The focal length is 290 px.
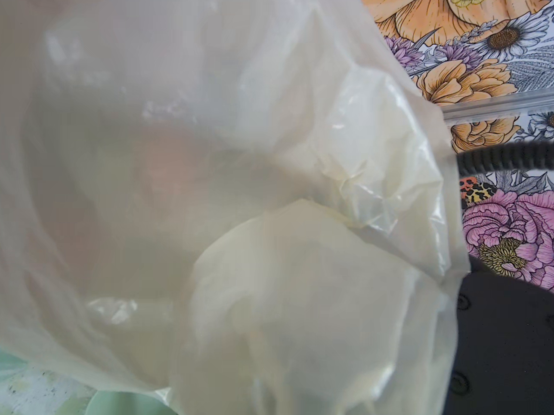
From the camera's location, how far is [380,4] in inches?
22.26

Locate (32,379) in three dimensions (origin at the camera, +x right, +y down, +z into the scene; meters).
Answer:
(-0.165, 0.109, 0.197)

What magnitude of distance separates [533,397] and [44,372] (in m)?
0.269

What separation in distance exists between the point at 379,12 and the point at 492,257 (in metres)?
0.586

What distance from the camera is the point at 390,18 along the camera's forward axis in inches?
23.26

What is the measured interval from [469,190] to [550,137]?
0.666ft

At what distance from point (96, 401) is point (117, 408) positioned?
2.4cm

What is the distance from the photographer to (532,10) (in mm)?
531

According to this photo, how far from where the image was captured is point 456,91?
753mm

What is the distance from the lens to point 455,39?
2.009 ft

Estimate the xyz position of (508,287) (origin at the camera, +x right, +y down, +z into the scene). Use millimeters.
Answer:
(76, 25, 93)

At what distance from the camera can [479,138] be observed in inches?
30.61

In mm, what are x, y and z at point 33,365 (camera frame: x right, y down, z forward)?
(-164, 100, 197)

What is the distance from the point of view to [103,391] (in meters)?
0.184

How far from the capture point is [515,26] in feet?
1.852

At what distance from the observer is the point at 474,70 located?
680 mm
